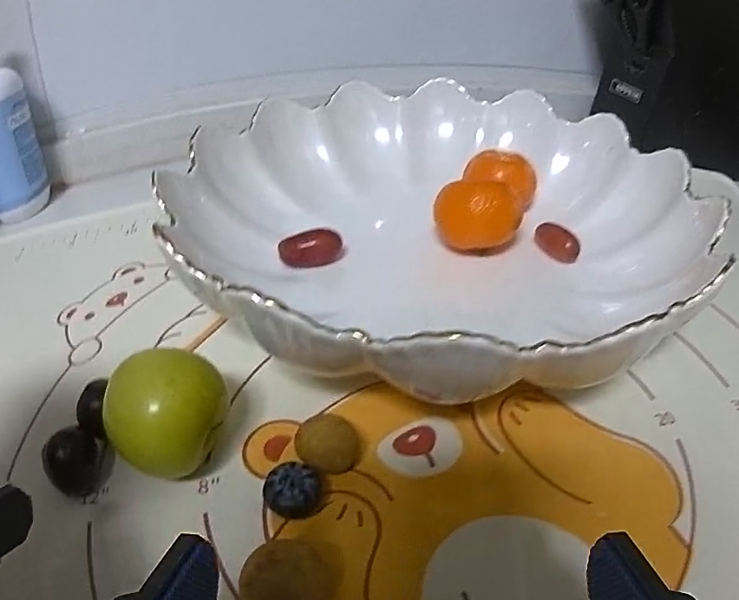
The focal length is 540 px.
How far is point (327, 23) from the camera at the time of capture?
16.69 inches

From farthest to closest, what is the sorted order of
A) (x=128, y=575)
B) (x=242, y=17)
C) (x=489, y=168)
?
(x=242, y=17) > (x=489, y=168) > (x=128, y=575)

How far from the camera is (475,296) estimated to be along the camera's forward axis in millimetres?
265

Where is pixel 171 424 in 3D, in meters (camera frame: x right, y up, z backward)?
(-0.067, -0.040, -0.168)

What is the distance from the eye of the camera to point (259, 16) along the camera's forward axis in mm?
409

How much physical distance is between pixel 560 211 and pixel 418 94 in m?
0.134

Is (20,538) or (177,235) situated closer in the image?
(20,538)

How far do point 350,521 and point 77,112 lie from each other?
0.439 m

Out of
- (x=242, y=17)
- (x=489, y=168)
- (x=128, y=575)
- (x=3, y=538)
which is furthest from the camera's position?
(x=242, y=17)

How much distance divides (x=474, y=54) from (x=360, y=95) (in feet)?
0.544

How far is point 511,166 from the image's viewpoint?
315 mm

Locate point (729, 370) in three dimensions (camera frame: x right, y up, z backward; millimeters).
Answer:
(186, -30, -231)

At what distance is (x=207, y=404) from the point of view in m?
0.177

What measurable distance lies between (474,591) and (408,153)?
0.288 metres

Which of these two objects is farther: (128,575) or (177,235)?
(177,235)

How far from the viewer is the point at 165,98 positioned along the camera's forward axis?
0.433m

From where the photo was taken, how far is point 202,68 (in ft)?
1.396

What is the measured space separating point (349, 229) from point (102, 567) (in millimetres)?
227

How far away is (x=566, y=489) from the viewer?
0.182 meters

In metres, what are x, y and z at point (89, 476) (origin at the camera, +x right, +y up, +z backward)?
(-0.109, -0.063, -0.178)

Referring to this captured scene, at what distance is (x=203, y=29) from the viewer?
0.405 metres

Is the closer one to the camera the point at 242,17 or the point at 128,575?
the point at 128,575

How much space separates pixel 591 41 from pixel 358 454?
470 millimetres
